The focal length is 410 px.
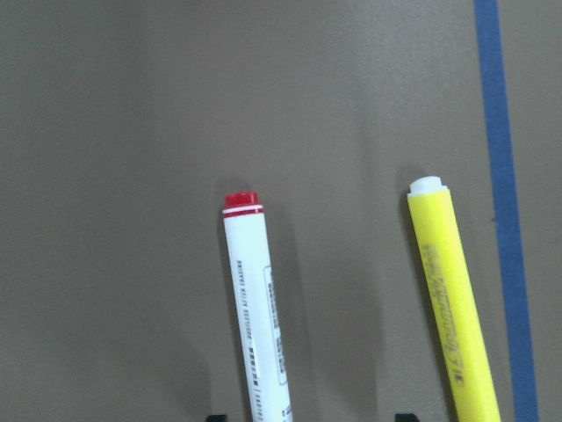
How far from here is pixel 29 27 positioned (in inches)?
6.50

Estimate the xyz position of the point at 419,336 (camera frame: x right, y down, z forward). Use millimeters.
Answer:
(57, 50, 167)

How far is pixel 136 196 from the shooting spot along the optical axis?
16.5 centimetres

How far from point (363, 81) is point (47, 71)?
0.13 meters

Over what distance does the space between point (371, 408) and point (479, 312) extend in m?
0.06

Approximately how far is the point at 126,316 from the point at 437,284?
12.3 cm

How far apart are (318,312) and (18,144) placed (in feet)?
0.46

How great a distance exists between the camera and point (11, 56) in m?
0.17

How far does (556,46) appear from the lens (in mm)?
172

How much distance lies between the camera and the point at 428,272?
0.16 m

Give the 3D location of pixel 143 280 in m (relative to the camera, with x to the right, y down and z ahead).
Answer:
(-0.055, 0.027, 0.164)

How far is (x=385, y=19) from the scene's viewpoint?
6.68 inches

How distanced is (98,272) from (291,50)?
4.69 inches

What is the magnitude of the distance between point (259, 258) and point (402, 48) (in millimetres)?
105

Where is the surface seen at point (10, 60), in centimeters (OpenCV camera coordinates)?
(-11.0, -6.2, 16.5)

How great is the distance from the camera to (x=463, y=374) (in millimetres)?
156

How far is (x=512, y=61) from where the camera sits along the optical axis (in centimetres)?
17.1

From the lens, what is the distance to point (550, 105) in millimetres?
171
